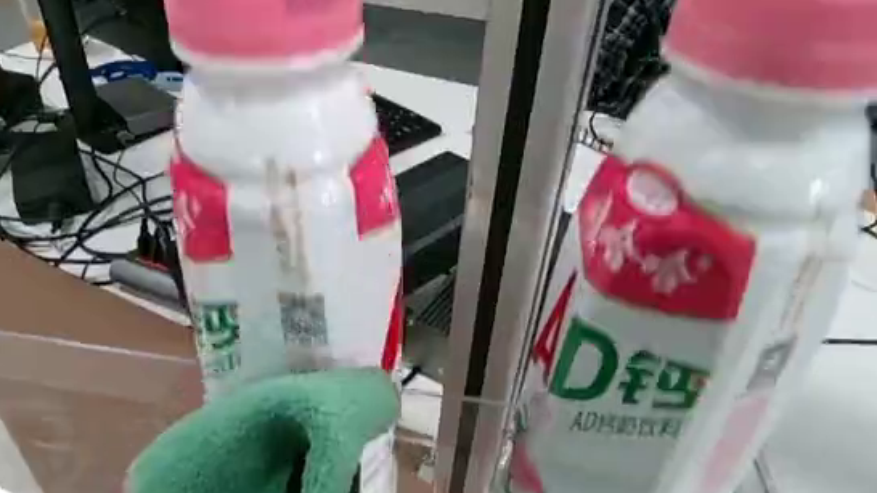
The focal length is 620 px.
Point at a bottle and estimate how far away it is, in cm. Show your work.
Pixel: (286, 203)
Endpoints: (171, 167), (379, 136)
Span in the image = √((379 - 171)² + (167 - 136)²) = 210 px
Actual span ≈ 4.7 cm
Distance = focal length · actual span / span in the image = 620 · 4.7 / 210 = 13.9 cm
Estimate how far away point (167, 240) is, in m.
0.593
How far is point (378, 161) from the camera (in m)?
0.143
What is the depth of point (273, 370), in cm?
15.9
